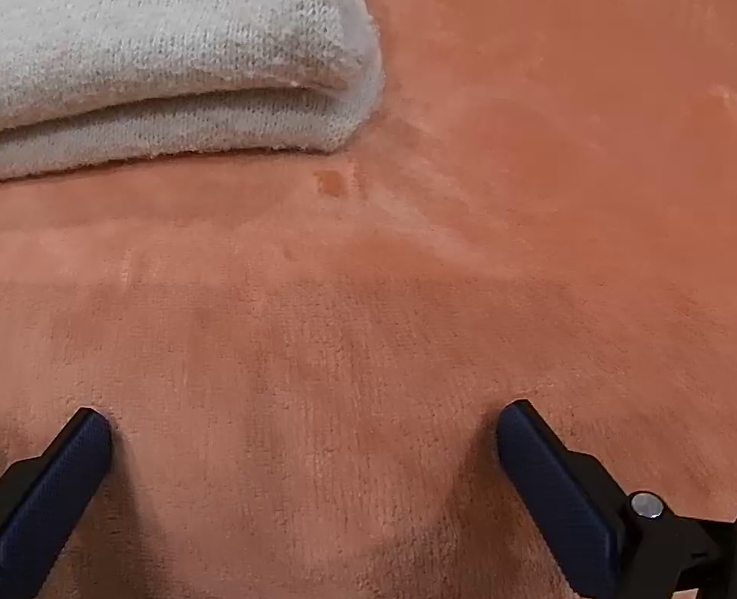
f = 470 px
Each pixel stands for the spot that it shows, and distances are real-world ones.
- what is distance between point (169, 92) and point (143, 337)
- 7.5 centimetres
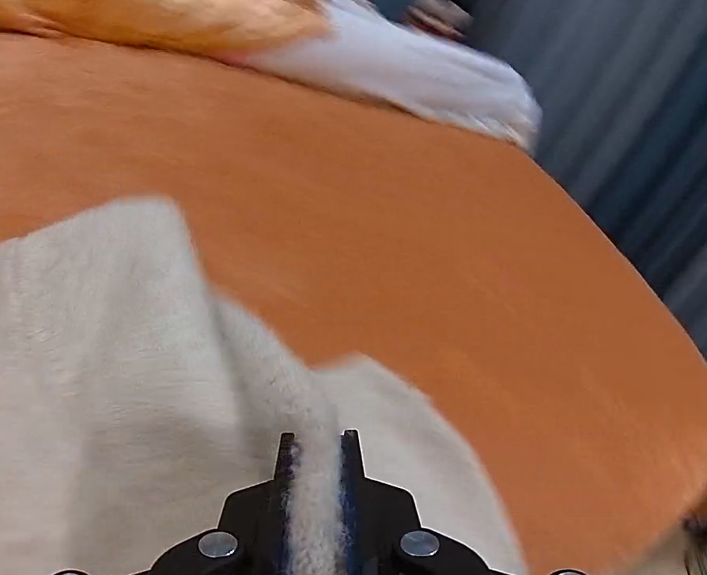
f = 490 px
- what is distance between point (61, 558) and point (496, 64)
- 141.6 centimetres
